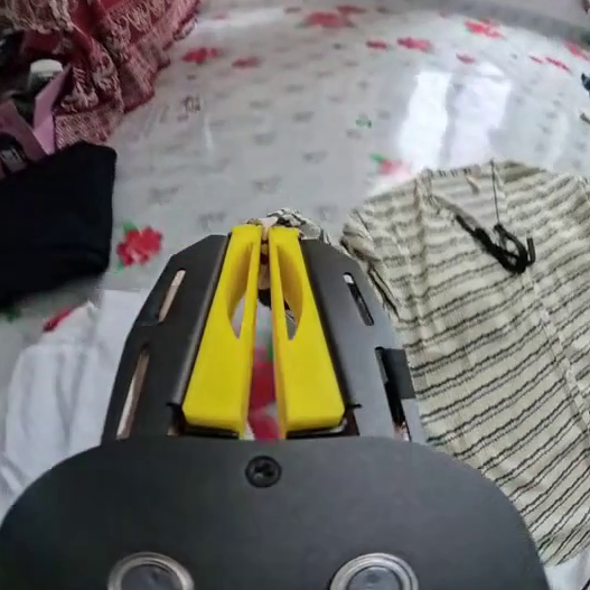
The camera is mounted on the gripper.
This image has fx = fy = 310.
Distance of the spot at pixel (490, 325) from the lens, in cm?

41.5 cm or so.

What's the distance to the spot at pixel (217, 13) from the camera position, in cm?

That's 100.7 cm.

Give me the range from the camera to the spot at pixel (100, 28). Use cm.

Roughly 49.8 cm from the viewpoint.

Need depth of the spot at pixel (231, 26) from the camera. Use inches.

Its depth is about 36.6 in.

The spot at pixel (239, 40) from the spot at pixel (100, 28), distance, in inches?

My estimate is 21.1 in.

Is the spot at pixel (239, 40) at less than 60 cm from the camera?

No

